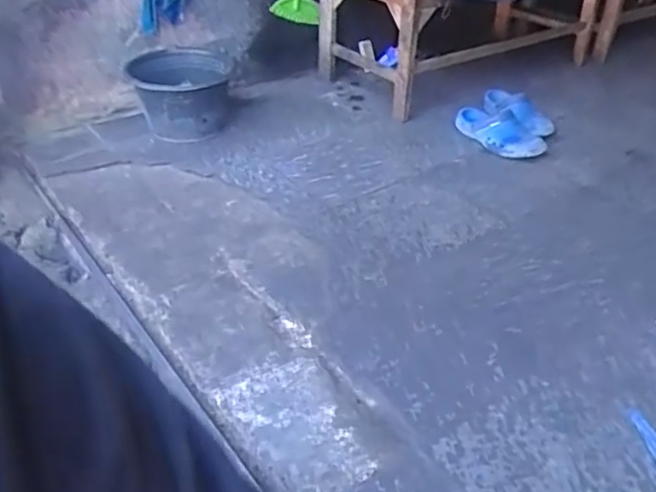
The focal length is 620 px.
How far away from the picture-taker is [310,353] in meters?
1.105

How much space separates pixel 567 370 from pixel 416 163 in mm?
744

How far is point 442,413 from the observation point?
38.63 inches

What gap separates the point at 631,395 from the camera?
3.345 feet

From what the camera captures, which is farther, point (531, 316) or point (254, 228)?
point (254, 228)

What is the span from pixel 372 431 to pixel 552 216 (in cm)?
78.0

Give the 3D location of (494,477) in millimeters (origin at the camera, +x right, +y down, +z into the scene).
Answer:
(240, 334, 897)

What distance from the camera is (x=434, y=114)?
6.067 feet

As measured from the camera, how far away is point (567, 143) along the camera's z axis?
5.803 feet

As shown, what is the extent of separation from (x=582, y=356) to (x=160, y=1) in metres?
1.507

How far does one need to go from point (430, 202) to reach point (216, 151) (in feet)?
1.997

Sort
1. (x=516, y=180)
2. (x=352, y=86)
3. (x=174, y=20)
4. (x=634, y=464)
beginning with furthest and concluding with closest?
(x=352, y=86) → (x=174, y=20) → (x=516, y=180) → (x=634, y=464)

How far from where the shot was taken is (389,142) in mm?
1731

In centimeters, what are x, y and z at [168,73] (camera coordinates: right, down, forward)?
(-47.4, -51.4, 184.5)

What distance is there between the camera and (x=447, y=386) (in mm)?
1027

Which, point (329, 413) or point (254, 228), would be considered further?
point (254, 228)

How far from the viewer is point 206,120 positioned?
1.712m

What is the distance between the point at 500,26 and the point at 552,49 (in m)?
0.438

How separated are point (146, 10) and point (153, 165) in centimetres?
47.6

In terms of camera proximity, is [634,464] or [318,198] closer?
[634,464]

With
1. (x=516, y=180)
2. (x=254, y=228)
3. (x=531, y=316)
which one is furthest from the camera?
(x=516, y=180)

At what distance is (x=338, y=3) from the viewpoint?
1.992 meters

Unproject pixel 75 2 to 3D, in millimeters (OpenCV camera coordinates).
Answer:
(-674, -649, 1657)
